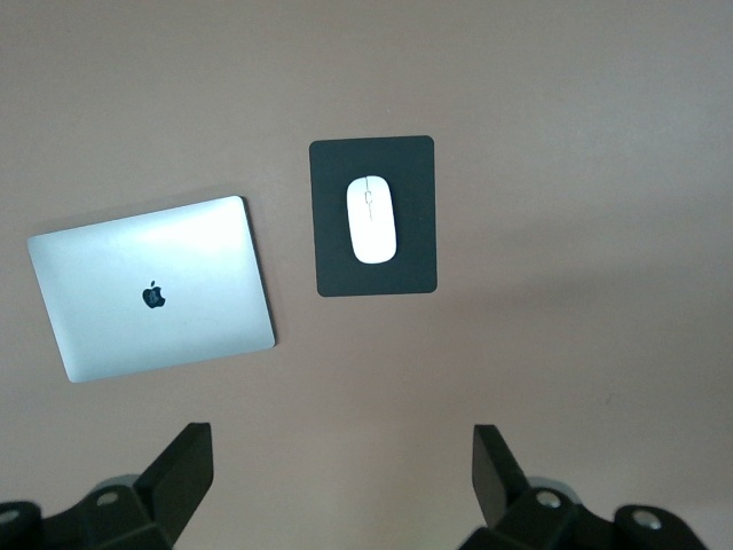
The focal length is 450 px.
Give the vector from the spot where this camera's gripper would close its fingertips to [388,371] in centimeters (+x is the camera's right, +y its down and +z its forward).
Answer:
(3.7, 6.8, 46.6)

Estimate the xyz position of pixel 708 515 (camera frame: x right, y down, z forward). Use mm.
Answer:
(504, 351, 659)

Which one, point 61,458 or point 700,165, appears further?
point 61,458

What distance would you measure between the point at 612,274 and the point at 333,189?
0.398 metres

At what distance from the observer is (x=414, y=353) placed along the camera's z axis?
626 mm

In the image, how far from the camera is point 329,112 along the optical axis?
1.898 feet

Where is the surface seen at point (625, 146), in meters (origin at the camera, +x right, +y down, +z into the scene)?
(0.338, -0.177, 0.582)

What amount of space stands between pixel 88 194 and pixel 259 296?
0.881 feet

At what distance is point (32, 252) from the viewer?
0.601m

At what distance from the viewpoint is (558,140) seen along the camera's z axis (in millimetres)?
582

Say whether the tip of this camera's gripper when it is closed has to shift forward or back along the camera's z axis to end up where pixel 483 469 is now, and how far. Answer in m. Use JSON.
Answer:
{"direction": "back", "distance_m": 0.025}

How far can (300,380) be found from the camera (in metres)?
0.633

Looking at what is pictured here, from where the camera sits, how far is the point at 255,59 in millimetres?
569

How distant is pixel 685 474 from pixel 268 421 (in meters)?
0.619

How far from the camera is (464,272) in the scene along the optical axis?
1.998 feet

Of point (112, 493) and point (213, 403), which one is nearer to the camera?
point (112, 493)

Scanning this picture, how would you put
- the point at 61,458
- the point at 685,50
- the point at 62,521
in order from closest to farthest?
the point at 62,521 < the point at 685,50 < the point at 61,458

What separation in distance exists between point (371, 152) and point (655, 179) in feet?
1.250

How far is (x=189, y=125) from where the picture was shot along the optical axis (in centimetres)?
58.2

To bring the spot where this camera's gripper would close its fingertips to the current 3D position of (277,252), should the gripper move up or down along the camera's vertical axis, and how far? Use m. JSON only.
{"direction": "up", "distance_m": 0.099}

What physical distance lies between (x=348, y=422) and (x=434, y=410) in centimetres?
12.5

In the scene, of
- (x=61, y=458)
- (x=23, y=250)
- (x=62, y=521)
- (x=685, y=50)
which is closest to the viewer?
(x=62, y=521)

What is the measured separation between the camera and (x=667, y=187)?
0.590m

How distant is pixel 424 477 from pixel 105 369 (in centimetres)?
48.5

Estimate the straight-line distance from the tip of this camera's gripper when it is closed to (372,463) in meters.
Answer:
0.530

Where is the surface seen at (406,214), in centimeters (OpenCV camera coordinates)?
(4.8, -8.7, 59.7)
